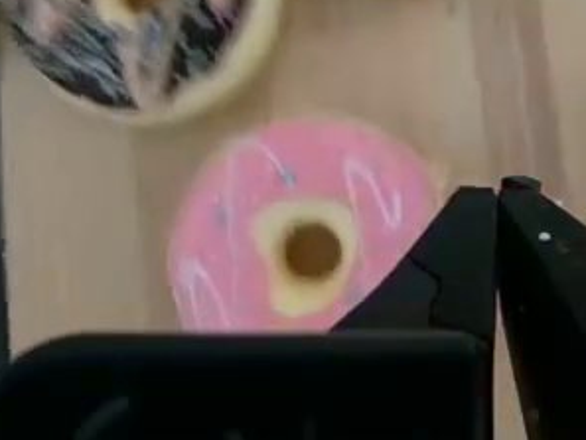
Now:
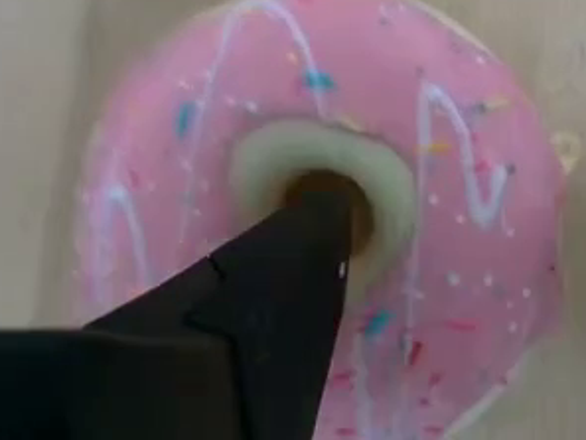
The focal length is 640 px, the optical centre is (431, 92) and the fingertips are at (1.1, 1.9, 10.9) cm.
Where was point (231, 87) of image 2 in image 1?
[242, 194]
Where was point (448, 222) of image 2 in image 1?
[375, 231]
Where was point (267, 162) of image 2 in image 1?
[272, 230]
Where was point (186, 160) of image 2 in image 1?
[228, 239]
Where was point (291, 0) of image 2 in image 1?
[260, 136]
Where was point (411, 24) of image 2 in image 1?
[331, 130]
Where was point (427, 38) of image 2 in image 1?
[342, 135]
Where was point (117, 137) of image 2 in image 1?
[185, 237]
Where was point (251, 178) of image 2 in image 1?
[266, 241]
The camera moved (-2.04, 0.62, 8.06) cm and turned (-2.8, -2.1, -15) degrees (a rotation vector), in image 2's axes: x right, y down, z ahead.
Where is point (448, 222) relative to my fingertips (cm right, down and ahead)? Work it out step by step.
Same point in image 1: (375, 231)
Lens distortion: small
Corrected for the turn = (375, 231) rotated by (2.8, 2.1, 15) degrees = (369, 183)
Shift in x = 369 - 448 = -79 px
Pixels from centre = 369 - 431 = -62 px
Depth = (focal length * move right - pixels from centre * move ahead) / shift = (640 * (-2.04) - (-62) * 8.06) / (-79) = (-1305.6 - (-499.72)) / (-79) = -805.88 / (-79) = 10.2 cm
Right of the camera = (x - centre x) * depth / focal length = (448 - 431) * 10.2 / 640 = 0.3 cm
Down from the camera = (y - centre y) * depth / focal length = (222 - 92) * 10.2 / 640 = 2.1 cm
From the fingertips = (right, down, depth) - fingertips = (0.3, 2.1, 10.2) - (1.1, 1.9, 10.9) = (-0.8, 0.2, -0.7) cm
Between the fingers? yes
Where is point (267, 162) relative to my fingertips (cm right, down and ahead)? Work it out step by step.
Same point in image 1: (272, 230)
Lens distortion: small
Corrected for the turn = (272, 230) rotated by (2.8, 2.1, 15) degrees = (272, 155)
Shift in y = 155 - 162 = -7 px, too small to triangulate
Depth ~ 10.0 cm
Right of the camera = (x - centre x) * depth / focal length = (267 - 431) * 10.0 / 640 = -2.6 cm
Down from the camera = (y - centre y) * depth / focal length = (162 - 92) * 10.0 / 640 = 1.1 cm
From the fingertips = (right, down, depth) - fingertips = (-2.6, 1.1, 10.0) - (1.1, 1.9, 10.9) = (-3.7, -0.8, -0.9) cm
Between the fingers? maybe
